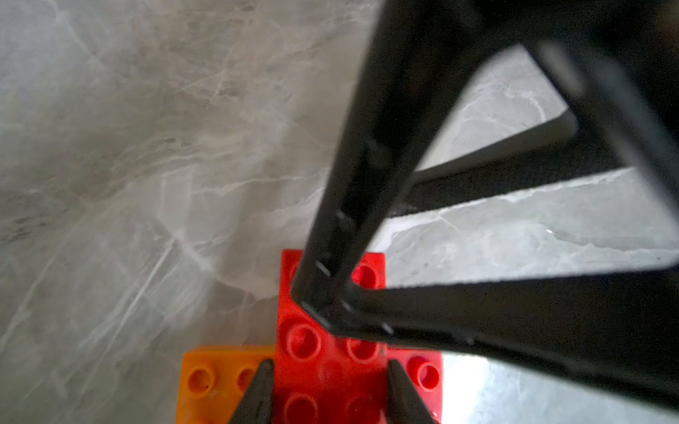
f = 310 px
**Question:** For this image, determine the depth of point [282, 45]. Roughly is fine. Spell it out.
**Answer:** one hundred sixty-five millimetres

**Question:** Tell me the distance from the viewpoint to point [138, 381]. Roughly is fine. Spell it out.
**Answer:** one hundred twenty-two millimetres

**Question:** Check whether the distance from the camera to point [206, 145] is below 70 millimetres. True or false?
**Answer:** false

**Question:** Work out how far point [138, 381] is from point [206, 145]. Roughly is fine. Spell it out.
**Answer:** ninety-eight millimetres

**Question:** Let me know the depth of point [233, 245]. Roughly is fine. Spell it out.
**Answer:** one hundred thirty-nine millimetres

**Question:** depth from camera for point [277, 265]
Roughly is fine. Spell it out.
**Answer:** one hundred forty millimetres

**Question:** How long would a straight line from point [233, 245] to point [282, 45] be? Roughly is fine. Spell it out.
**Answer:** one hundred three millimetres

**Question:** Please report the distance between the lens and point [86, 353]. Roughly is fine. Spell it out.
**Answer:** one hundred twenty-one millimetres

